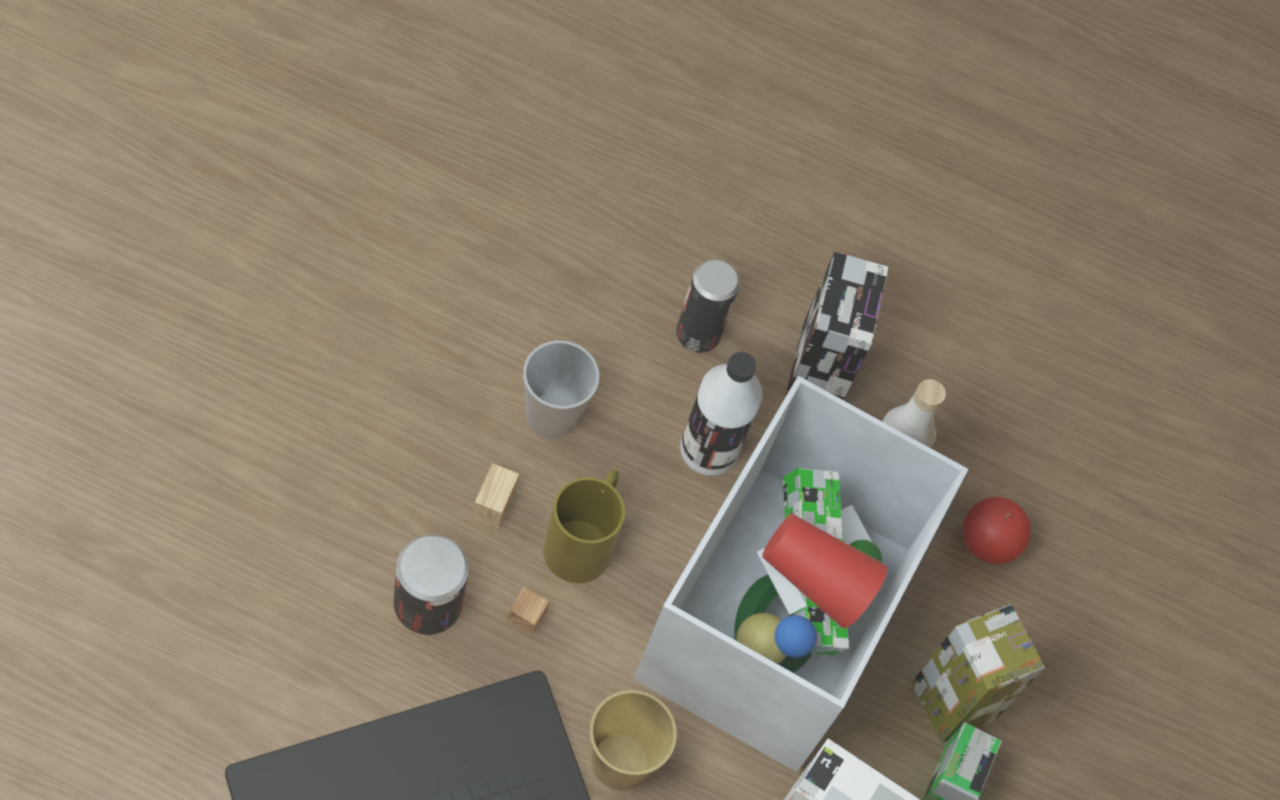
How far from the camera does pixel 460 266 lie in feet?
7.92

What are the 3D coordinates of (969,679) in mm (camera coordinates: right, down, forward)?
(336, 285, 2111)

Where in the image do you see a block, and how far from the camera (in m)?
(495, 496), 2.242 m

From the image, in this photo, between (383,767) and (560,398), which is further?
(560,398)

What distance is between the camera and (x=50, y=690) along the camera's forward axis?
212.6 centimetres

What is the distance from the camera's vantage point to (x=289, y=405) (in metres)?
2.31

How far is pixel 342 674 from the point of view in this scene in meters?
2.18

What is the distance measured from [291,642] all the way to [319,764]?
0.14 meters

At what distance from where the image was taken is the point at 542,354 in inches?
89.67

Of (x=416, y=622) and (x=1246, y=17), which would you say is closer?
(x=416, y=622)

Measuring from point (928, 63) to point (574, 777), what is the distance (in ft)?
3.46

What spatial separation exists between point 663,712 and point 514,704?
171 mm

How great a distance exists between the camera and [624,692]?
2102 millimetres

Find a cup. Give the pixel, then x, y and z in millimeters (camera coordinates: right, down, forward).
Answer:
(558, 386), at (-92, -15, 2340)

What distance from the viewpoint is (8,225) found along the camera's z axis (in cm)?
235.8

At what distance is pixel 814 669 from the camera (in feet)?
7.38

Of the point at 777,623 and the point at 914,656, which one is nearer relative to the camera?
the point at 777,623

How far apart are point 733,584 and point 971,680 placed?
303mm

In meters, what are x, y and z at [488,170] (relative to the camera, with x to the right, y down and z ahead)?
(-0.182, -0.275, 2.479)
